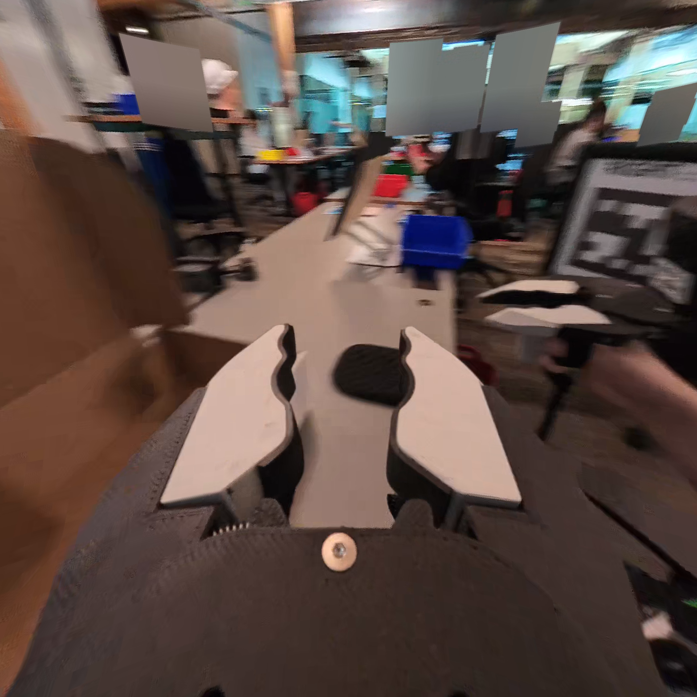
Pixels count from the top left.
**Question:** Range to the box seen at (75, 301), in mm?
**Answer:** 350

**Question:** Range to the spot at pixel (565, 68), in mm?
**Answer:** 4806

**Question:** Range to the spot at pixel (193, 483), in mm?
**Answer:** 64

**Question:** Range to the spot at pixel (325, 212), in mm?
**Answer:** 1633

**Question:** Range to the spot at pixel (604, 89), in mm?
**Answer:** 4635

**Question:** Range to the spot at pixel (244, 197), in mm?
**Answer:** 4774

